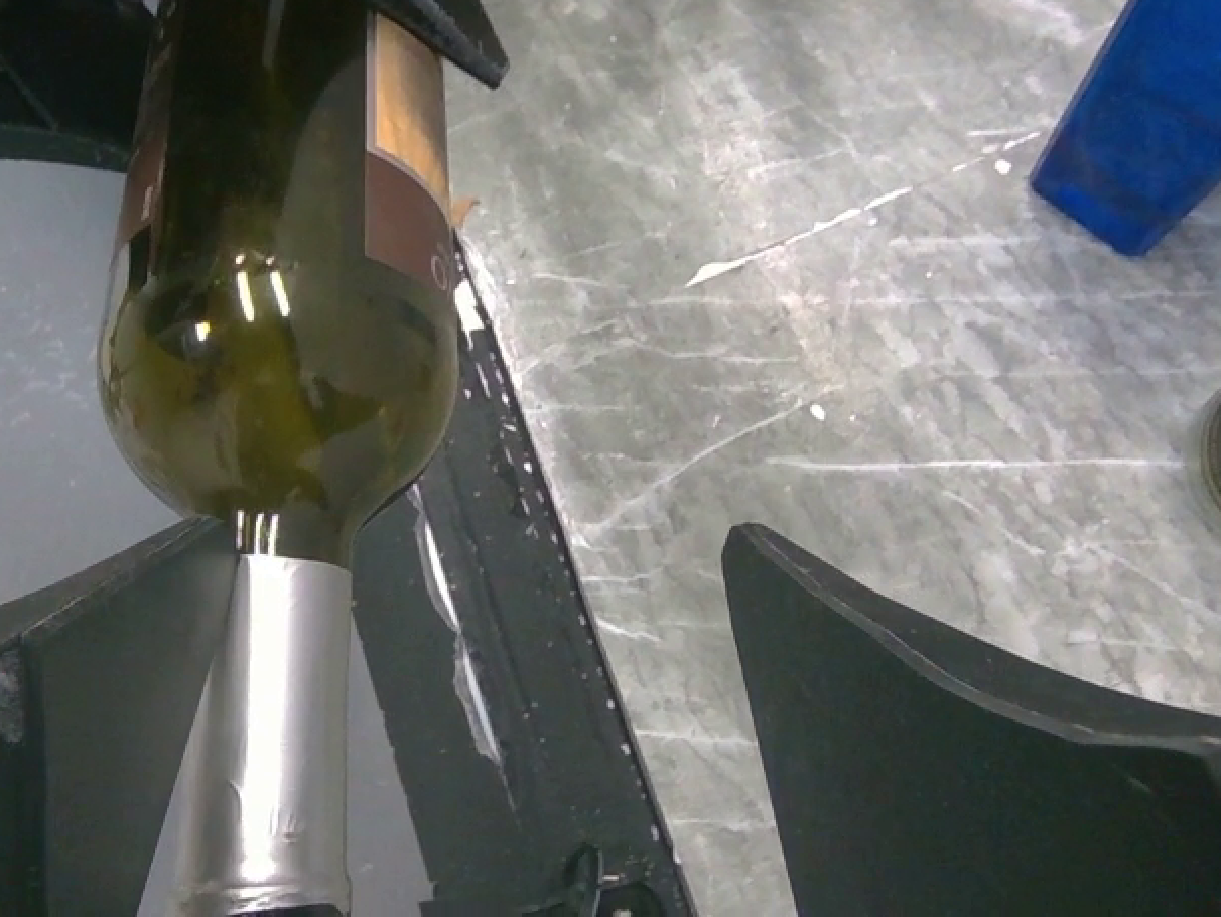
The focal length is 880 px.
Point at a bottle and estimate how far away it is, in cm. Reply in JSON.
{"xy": [279, 371], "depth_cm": 15.7}
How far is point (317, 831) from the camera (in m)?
0.139
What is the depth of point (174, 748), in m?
0.127
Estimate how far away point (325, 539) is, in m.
0.162
